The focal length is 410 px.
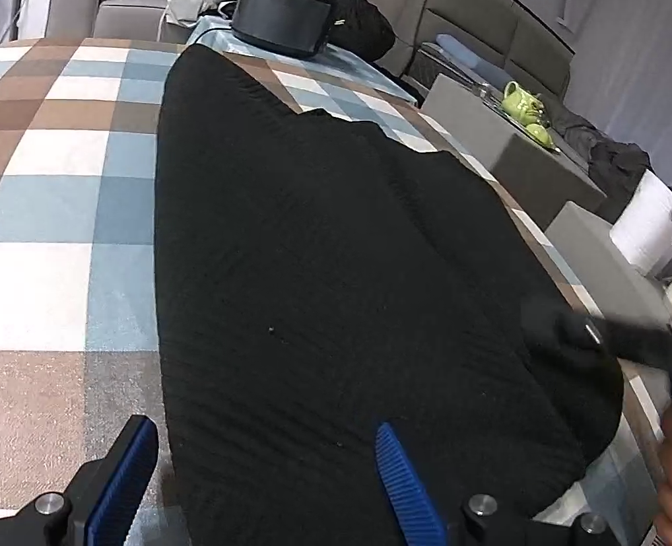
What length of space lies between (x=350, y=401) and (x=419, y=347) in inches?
2.40

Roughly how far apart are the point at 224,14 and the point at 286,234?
1.613 metres

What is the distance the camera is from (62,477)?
10.8cm

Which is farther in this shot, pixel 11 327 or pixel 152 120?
pixel 152 120

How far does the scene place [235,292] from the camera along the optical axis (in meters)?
0.196

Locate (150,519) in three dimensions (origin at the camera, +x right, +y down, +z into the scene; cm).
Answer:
(-6.3, 8.8, 11.4)

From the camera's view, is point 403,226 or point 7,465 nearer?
point 7,465

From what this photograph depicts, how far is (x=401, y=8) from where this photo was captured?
2532 mm

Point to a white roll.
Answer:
(641, 226)

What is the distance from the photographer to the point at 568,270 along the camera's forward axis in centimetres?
51.0

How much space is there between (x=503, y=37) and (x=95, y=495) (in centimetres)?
361.2

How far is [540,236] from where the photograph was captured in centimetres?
55.1

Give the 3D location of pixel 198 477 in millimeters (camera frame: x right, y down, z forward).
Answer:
(-47, 72, 123)

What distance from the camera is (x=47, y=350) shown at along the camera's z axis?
14.0 centimetres

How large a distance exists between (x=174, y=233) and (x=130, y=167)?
0.308 ft

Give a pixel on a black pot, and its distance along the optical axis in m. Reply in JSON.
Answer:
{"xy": [283, 21], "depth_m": 1.106}

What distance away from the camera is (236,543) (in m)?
0.109

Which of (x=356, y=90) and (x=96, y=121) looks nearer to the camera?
(x=96, y=121)

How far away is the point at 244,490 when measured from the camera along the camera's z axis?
0.128m

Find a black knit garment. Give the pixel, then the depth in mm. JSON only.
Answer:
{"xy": [331, 299], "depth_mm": 221}
